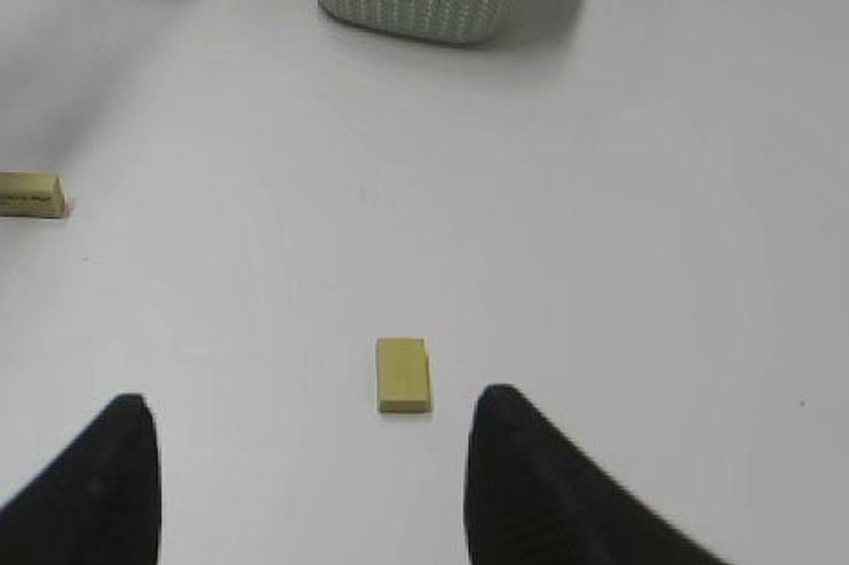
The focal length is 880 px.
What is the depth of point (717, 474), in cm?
36.5
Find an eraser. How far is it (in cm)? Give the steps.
Position in the image: (404, 375)
Opposite edges: (403, 339), (403, 411)
Apparent span = 411 - 339 = 72 px
True span ≈ 3.2 cm
Distance = focal length × true span / apparent span = 880 × 3.2 / 72 = 39.1 cm
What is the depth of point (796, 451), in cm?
37.2
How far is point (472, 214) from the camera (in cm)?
44.8
